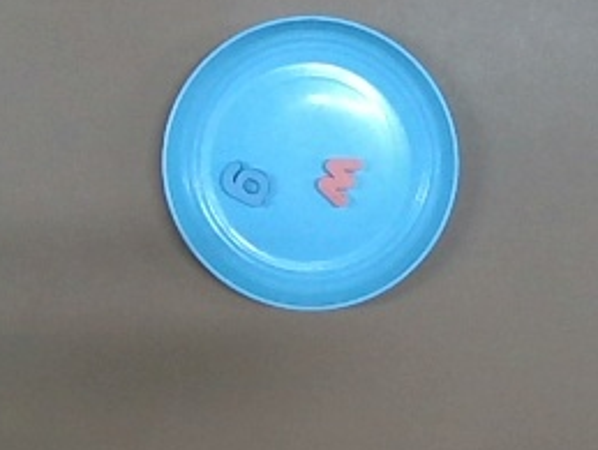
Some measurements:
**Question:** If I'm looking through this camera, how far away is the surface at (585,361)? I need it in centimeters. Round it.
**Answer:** 63cm

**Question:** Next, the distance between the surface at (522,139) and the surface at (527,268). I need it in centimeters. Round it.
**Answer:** 9cm

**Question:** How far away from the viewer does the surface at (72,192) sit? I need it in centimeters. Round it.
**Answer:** 63cm

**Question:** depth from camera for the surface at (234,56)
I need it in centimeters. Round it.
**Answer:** 59cm

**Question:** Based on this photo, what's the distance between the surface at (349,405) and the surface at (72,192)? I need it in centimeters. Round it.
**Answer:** 24cm

